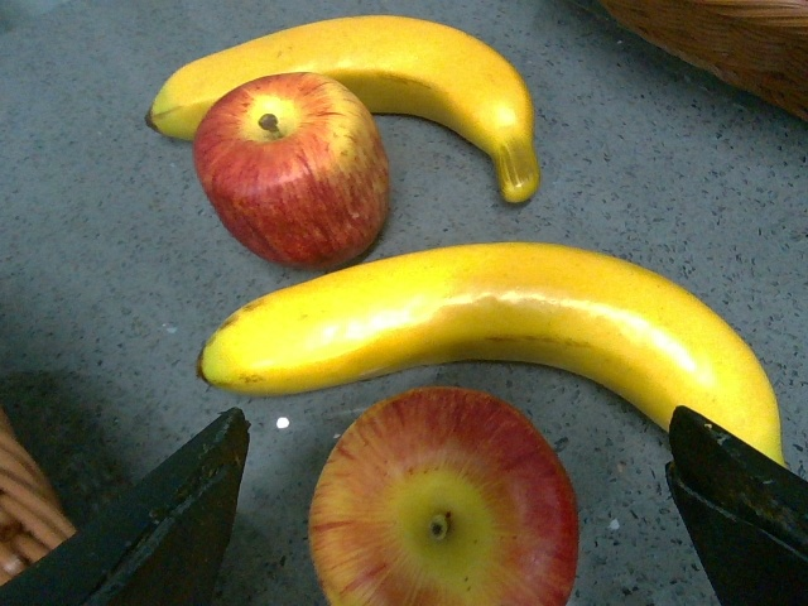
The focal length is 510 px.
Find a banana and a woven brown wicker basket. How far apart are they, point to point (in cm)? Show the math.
Banana: at (590, 314), depth ≈ 15.5 cm
Woven brown wicker basket: at (750, 43), depth ≈ 20.4 cm
Offset in the image plane ≈ 13.9 cm
Depth offset = 20.4 − 15.5 = 4.9 cm
Total distance = √(offset in the image plane² + depth offset²) = √(13.9² + 4.9²) = 14.7 cm
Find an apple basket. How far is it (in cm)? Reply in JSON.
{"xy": [34, 524], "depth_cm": 11.4}
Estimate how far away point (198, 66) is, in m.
0.239
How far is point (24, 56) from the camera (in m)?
0.323
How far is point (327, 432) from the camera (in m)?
0.184
